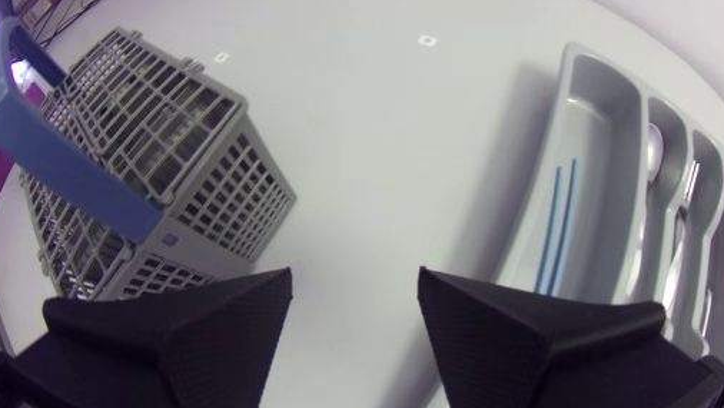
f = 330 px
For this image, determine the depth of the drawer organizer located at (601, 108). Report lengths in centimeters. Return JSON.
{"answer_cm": 24.8}
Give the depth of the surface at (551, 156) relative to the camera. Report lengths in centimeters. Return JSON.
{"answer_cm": 18.8}
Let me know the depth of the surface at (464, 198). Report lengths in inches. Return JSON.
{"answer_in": 9.5}
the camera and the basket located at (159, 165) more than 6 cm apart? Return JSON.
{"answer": true}
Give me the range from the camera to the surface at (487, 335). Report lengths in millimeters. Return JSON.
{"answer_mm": 65}
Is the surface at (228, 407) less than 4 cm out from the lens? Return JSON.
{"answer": false}
